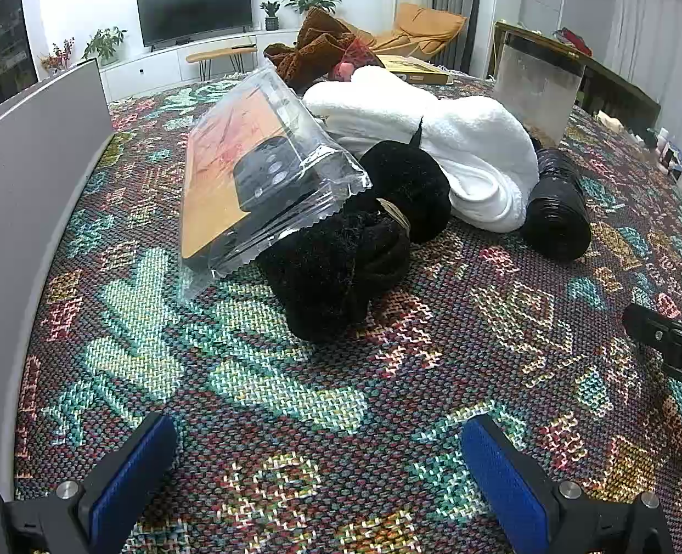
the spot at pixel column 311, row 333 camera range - 11.3cm.
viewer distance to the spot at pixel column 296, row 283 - 10.6cm.
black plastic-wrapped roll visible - Yes.
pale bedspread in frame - No.
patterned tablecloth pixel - column 291, row 491
